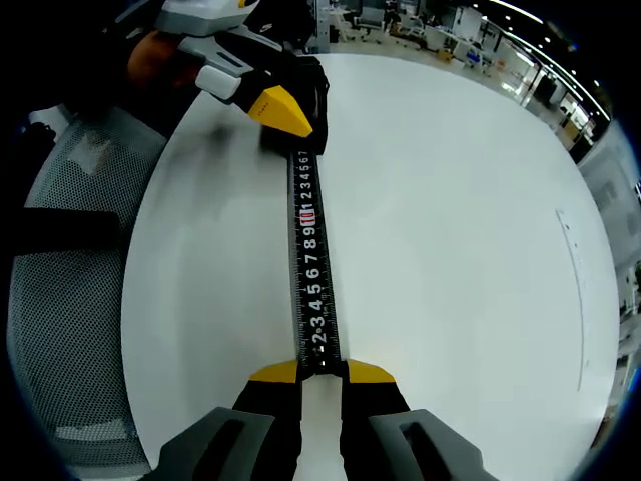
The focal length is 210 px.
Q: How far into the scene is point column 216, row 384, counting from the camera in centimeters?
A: About 12.1 cm.
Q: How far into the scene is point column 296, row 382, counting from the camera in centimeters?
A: About 8.0 cm.
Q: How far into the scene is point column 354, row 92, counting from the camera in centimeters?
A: About 22.7 cm.
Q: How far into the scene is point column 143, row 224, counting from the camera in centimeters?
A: About 16.5 cm.
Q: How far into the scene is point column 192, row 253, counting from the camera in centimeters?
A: About 15.4 cm.
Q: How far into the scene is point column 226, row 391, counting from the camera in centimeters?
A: About 11.9 cm.
